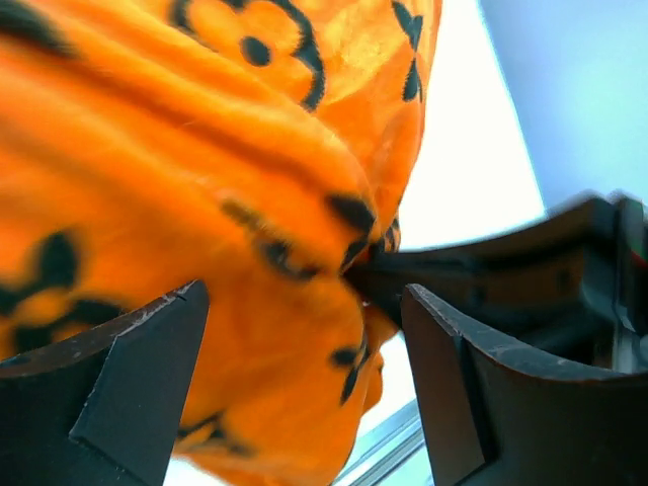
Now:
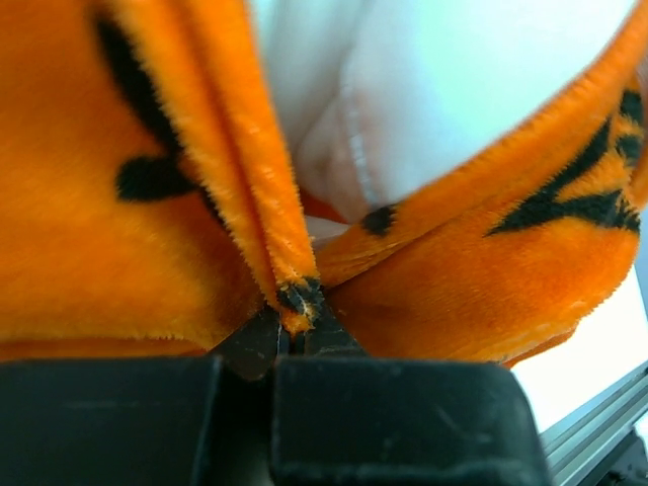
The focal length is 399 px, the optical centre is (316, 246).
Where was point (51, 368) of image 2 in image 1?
on the gripper
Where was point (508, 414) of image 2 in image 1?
on the gripper
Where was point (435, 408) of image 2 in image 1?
on the gripper
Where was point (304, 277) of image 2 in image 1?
moved
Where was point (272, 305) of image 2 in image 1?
on the gripper
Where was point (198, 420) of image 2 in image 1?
on the gripper
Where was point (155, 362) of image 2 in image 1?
on the gripper
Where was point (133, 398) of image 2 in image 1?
on the gripper
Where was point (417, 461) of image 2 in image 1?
on the gripper
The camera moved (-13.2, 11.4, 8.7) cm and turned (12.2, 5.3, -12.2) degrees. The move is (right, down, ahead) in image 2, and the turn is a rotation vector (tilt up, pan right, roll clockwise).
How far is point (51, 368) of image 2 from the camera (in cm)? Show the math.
In image 1: it moves with the camera, so can't triangulate
Estimated depth: about 3.4 cm
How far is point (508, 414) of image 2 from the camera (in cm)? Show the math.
In image 1: it moves with the camera, so can't triangulate
Estimated depth: about 3.1 cm
